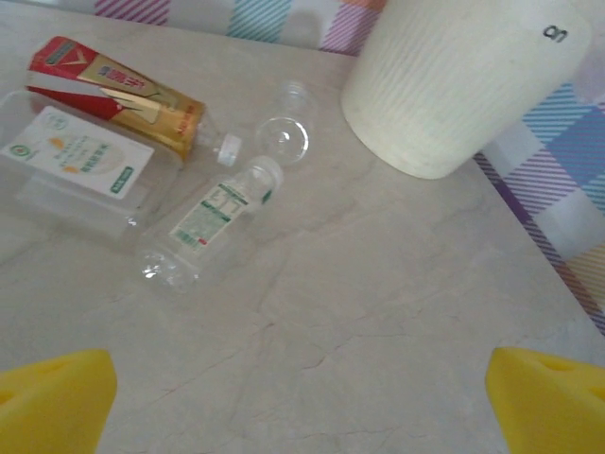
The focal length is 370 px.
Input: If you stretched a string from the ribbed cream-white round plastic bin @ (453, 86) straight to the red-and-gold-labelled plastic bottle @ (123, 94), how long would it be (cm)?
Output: About 34.6 cm.
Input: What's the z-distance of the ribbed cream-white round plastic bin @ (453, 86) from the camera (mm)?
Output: About 419 mm.
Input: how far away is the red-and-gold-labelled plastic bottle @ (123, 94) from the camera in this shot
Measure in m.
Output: About 0.313 m.
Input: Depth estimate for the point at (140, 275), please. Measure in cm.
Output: About 30.0 cm.
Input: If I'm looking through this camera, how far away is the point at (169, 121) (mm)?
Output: About 325 mm.
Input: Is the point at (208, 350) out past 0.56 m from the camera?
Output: No.
